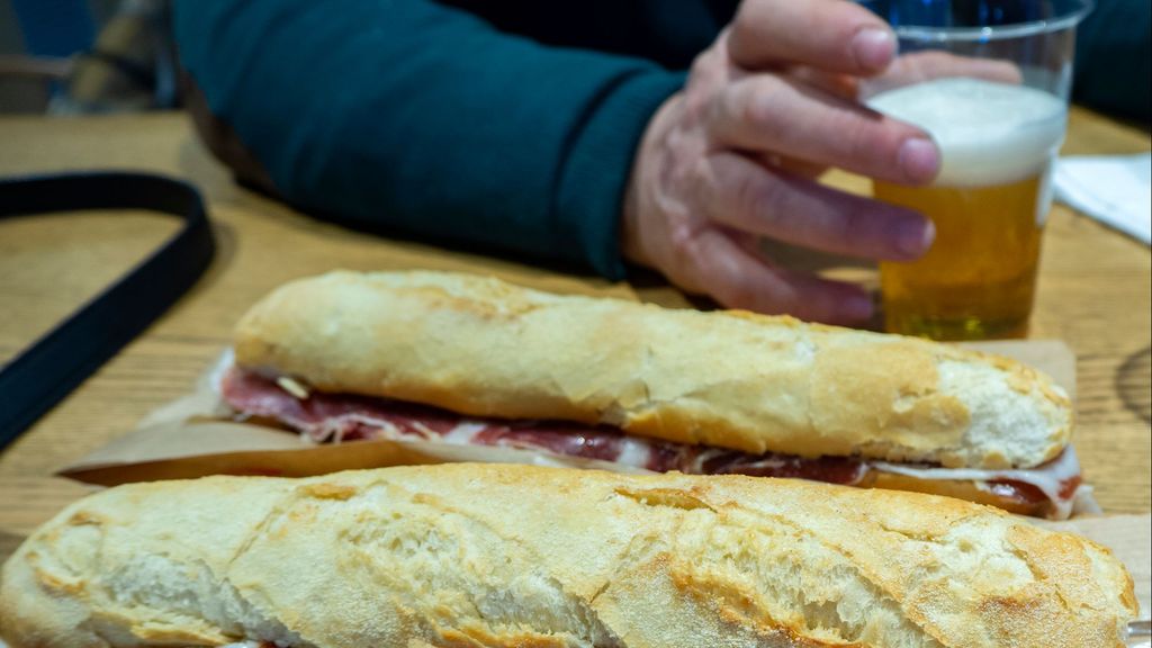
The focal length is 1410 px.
Give me a length estimate for the golden beer. -> 95 millimeters
How long is the beer foam head, as best you can tell? -> 70 millimeters
Guess how far the beer foam head is from the lens. -> 497 millimeters
Along the viewing direction, how far away is the golden beer? -> 514 millimeters
I'm about to grab the golden beer. How wide is it? -> 62 millimeters
Can you measure the golden beer at pixel x=972, y=207 to the beer foam head at pixel x=980, y=127? -> 32 millimeters
